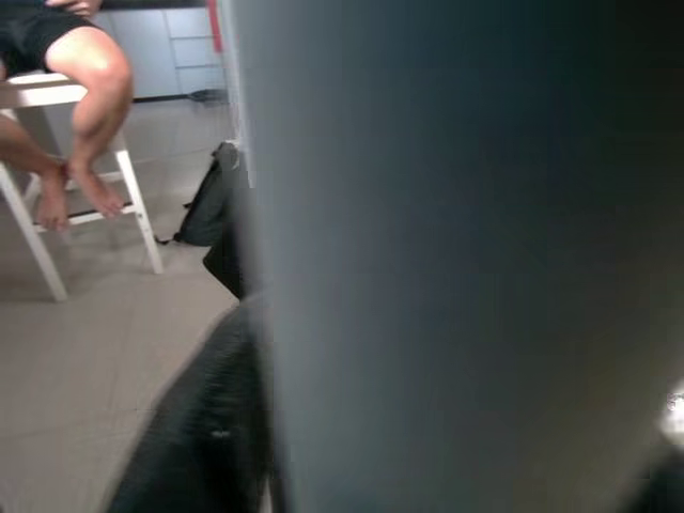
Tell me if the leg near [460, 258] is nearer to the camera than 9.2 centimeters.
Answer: yes
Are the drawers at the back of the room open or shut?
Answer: The drawers are shut.
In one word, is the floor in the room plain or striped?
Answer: Plain
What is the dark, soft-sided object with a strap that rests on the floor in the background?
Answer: A backpack
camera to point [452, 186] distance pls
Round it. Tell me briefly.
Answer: About 5 centimeters from the camera.
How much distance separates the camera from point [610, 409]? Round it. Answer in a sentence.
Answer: It's 6 centimeters away.
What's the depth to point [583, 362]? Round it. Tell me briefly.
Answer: Maybe 6 centimeters.
